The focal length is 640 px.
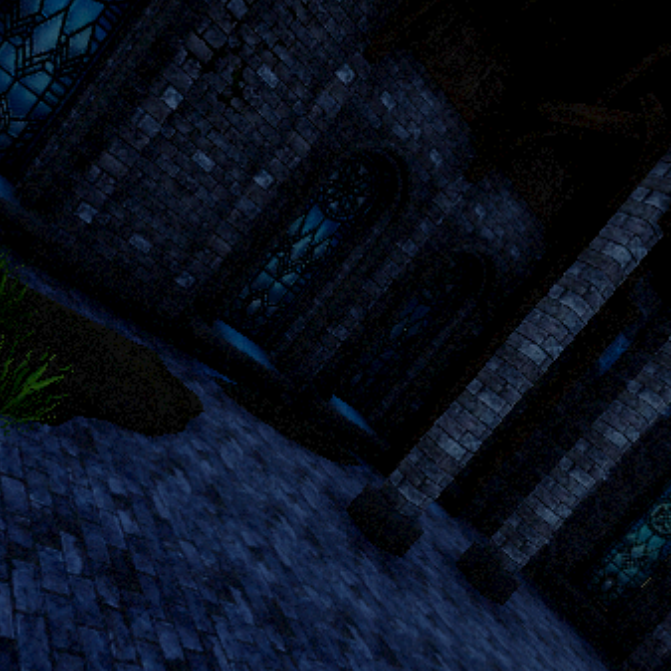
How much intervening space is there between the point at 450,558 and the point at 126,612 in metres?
8.52

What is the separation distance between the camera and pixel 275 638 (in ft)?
15.3

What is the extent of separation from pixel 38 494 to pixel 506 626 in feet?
26.8

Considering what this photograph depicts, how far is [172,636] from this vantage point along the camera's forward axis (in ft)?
12.4

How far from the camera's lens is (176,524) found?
16.5 ft

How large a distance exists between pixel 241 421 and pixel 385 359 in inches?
184

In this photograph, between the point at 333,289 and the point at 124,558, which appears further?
the point at 333,289

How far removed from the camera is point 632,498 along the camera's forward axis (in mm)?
14813

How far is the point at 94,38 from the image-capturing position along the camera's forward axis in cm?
796

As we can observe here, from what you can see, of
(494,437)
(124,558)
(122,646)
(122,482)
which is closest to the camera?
(122,646)

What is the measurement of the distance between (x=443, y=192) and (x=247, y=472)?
6398mm

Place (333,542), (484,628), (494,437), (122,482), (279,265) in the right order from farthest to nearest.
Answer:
(494,437), (279,265), (484,628), (333,542), (122,482)

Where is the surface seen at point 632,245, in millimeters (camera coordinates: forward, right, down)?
(8531, 3694, -1150)

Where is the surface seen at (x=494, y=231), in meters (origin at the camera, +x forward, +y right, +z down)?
(12.49, 2.94, -1.99)

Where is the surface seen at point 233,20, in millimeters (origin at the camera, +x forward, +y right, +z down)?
(8316, -1390, -4191)

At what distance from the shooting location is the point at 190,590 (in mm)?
4364

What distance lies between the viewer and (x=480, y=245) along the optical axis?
477 inches

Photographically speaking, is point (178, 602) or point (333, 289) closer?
point (178, 602)

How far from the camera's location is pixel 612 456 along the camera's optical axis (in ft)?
35.1

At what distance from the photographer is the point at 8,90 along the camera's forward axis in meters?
7.71

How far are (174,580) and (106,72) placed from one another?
251 inches

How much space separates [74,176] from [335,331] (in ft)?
17.2

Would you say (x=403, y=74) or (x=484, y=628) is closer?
(x=484, y=628)
